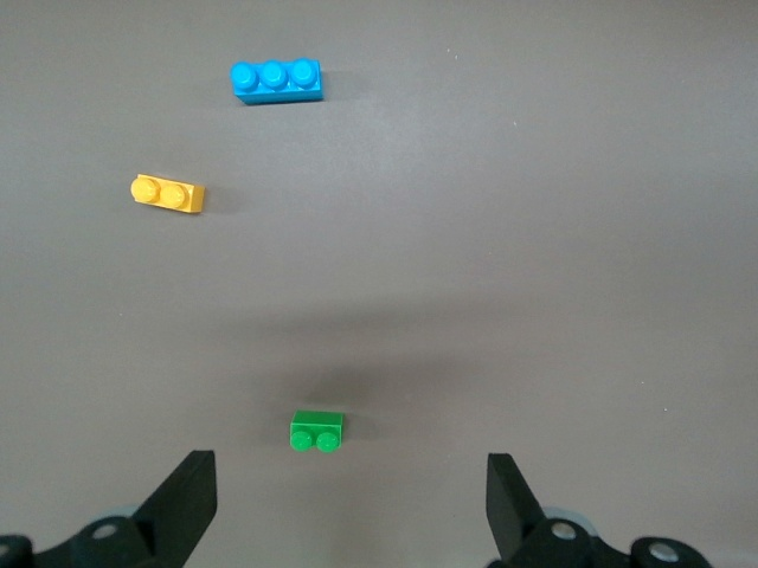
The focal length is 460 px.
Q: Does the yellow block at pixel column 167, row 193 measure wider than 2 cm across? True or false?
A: True
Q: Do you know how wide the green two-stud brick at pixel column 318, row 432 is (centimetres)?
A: Somewhere near 6.2 cm.
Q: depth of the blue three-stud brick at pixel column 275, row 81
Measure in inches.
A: About 18.9 in from the camera.
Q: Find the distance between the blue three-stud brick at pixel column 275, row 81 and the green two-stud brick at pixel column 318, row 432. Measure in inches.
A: Just about 15.9 in.
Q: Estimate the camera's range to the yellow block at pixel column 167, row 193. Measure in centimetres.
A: The depth is 50.5 cm.
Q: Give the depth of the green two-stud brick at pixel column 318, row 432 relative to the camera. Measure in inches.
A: Depth: 22.1 in.
